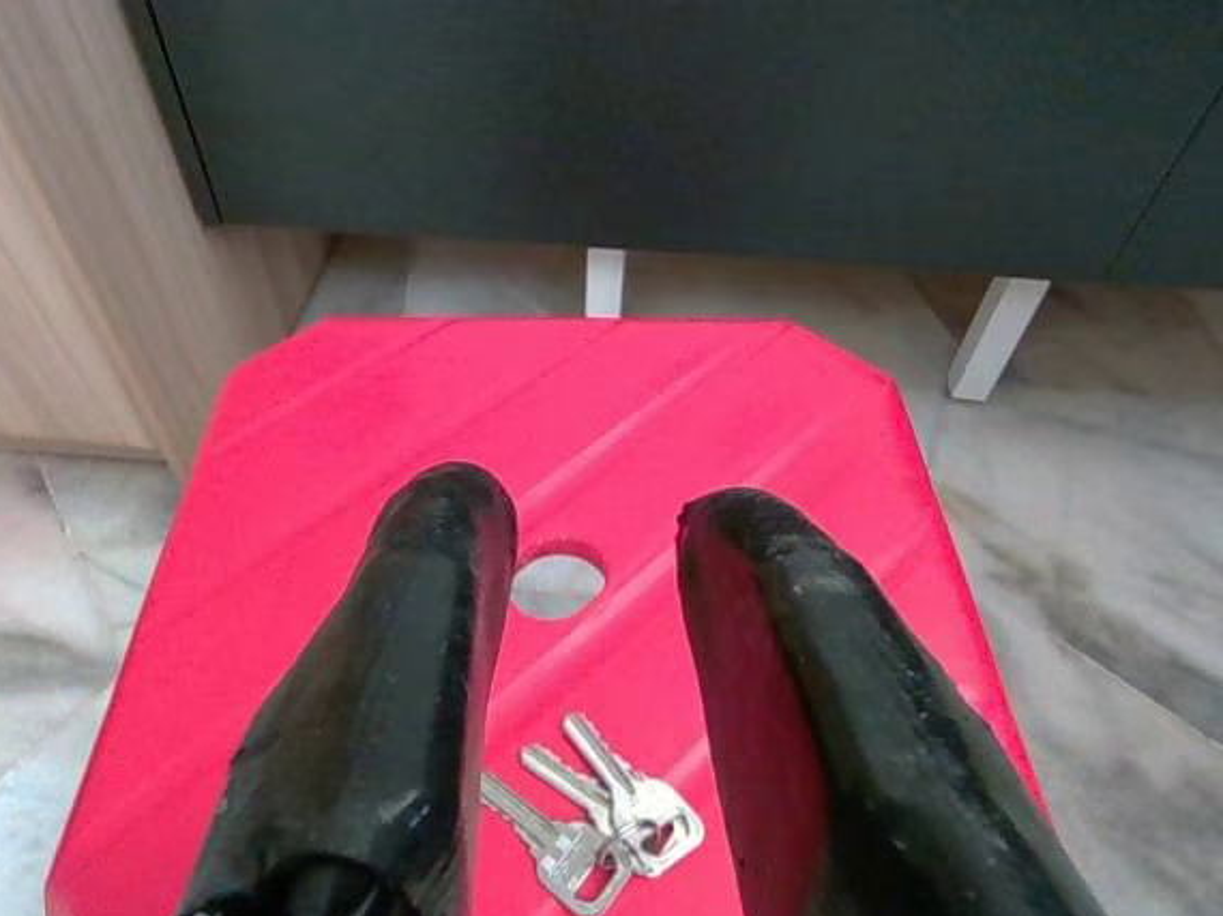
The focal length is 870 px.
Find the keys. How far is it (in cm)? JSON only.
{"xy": [593, 822], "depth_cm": 22.1}
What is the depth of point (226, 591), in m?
0.269
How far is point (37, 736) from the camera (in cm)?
70.8
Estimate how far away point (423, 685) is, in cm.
6.0
